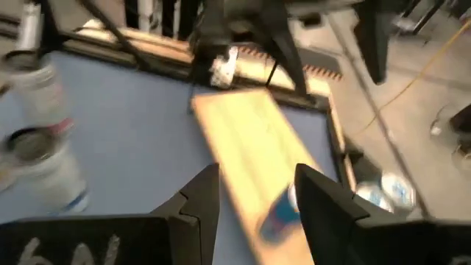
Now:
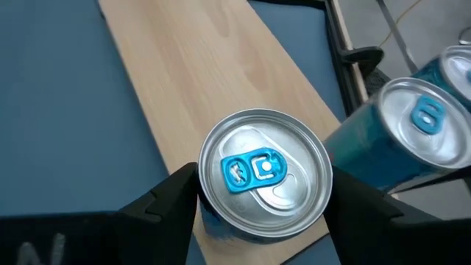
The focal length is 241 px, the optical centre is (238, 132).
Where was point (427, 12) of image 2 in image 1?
[405, 103]
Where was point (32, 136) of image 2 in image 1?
[155, 187]
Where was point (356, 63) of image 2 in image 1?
[347, 154]
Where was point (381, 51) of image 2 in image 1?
[363, 152]
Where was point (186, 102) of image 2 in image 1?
[249, 177]
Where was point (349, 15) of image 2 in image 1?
[341, 99]
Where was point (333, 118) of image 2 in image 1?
hidden
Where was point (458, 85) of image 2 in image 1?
[389, 191]
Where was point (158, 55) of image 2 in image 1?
[231, 145]
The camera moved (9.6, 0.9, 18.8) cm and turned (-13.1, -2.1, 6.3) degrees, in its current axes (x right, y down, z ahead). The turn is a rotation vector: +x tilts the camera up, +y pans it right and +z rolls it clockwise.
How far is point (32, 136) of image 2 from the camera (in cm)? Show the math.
Same point in image 1: (155, 187)
Lens distortion: small
Without the rotation = (155, 187) rotated by (13.1, 2.1, -6.3) degrees = (170, 139)
Disparity in x = 170 - 32 = 138 px
Pixels from centre = 170 - 238 = -68 px
Depth = (focal length × move right - pixels from centre × move ahead) / disparity = (241 × 9.6 - (-68) × 18.8) / 138 = (2313.6 - (-1278.4)) / 138 = 3592 / 138 = 26.0 cm
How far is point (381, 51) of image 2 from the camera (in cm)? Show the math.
Same point in image 1: (363, 152)
Lens distortion: small
Without the rotation = (363, 152) rotated by (13.1, 2.1, -6.3) degrees = (375, 82)
Disparity in y = 82 - 51 = 31 px
Pixels from centre = 82 - 132 = -50 px
Depth = (focal length × move down - pixels from centre × move ahead) / disparity = (241 × 0.9 - (-50) × 18.8) / 31 = (216.9 - (-940)) / 31 = 1156.9 / 31 = 37.3 cm
